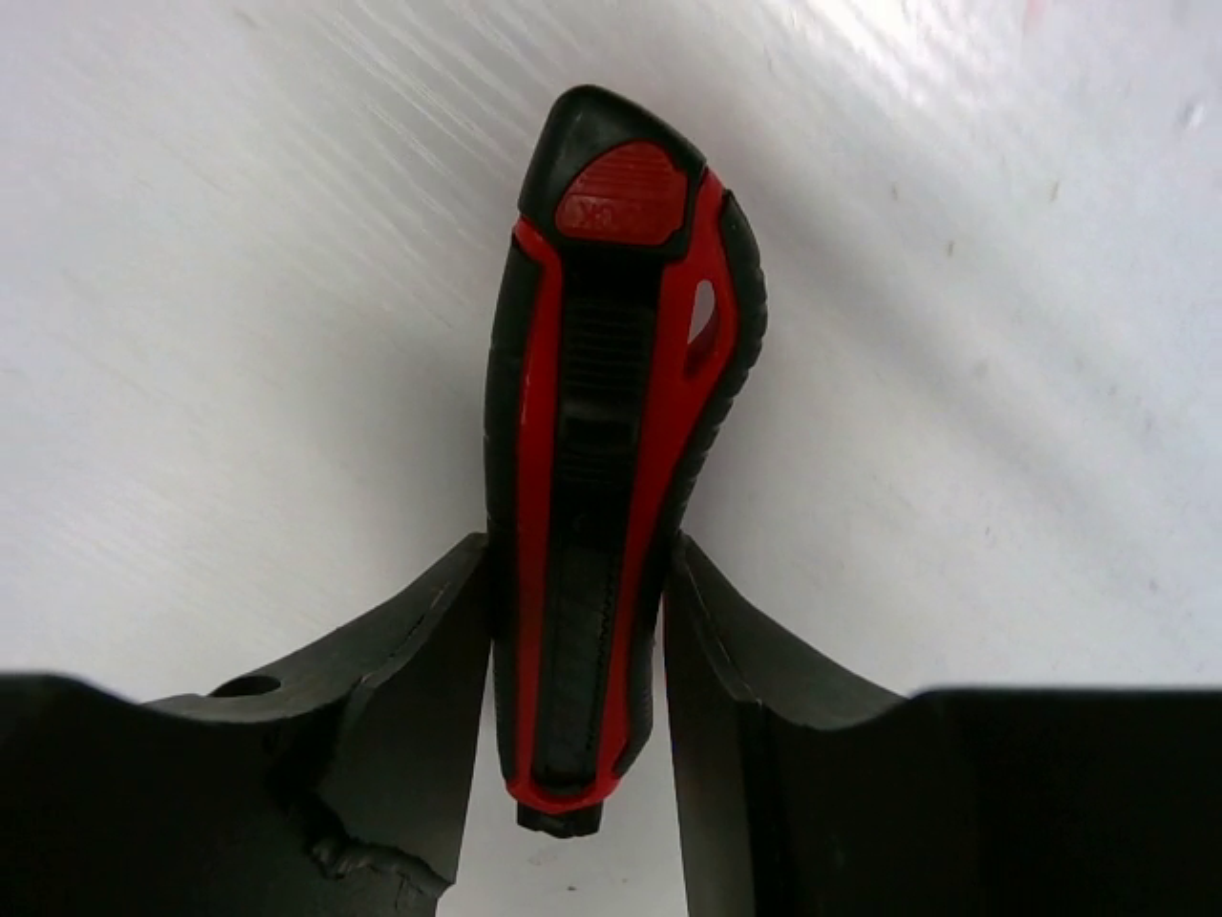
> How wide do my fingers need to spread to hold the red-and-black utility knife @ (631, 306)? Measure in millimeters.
35mm or so.
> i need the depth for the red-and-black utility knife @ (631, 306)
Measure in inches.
Looks like 4.2in.
